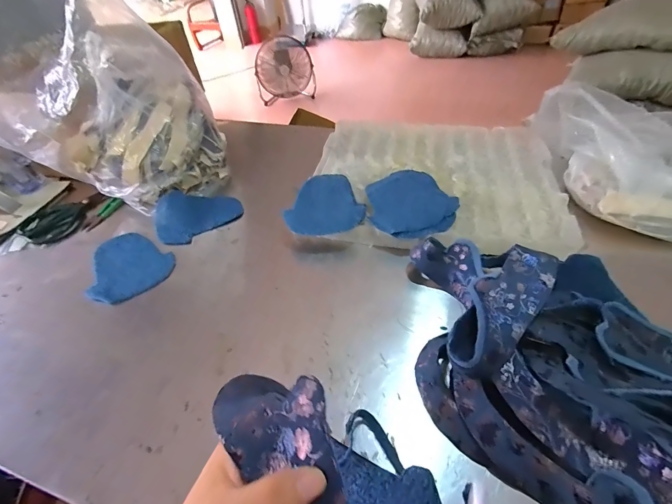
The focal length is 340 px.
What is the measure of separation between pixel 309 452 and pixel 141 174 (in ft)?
2.072

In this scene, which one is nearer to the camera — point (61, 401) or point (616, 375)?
point (616, 375)

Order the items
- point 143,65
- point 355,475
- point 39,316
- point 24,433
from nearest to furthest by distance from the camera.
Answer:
point 355,475
point 24,433
point 39,316
point 143,65

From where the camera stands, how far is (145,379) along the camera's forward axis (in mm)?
428

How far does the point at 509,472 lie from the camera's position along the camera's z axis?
317 millimetres

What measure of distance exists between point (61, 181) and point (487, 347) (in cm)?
95.1

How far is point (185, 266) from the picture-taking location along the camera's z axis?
0.566 m

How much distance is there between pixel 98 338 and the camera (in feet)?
1.592

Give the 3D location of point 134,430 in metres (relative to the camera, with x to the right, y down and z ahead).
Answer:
(-0.227, 0.200, 0.383)

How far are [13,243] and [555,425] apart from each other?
89.2cm

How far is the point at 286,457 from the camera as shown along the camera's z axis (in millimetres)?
192

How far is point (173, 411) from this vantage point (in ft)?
1.305

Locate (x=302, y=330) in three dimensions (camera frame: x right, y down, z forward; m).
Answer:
(-0.045, 0.105, 0.457)

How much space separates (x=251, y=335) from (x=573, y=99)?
669mm

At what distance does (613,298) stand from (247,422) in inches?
17.74

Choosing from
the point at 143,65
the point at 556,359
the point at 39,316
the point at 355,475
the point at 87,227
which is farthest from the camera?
the point at 87,227

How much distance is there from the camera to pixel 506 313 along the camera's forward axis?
377 mm

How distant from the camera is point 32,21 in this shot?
2.090 ft

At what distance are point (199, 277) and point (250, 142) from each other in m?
0.408

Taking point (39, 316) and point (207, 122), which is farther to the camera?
point (207, 122)

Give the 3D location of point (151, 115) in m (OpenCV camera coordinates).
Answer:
(-0.357, -0.264, 0.659)

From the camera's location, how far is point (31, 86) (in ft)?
1.908

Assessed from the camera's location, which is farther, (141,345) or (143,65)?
(143,65)
